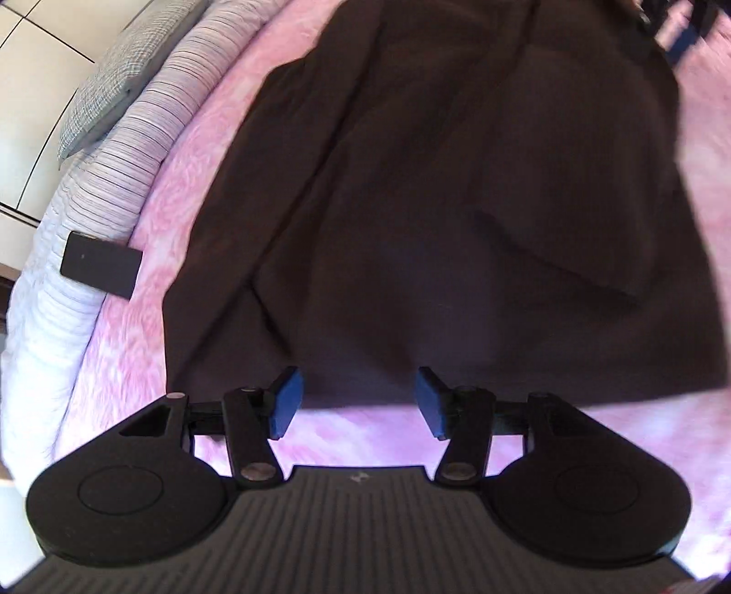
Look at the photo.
(1) Is it the case that pixel 437,522 lies farther from the camera than pixel 212,170?
Solution: no
(2) Is it the case that pixel 452,479 lies farther from the camera than pixel 151,231?
Solution: no
(3) Let me know the depth of pixel 108,151.
Solution: 410 mm
(4) What's the range from the camera to pixel 124,331?
Solution: 405 mm
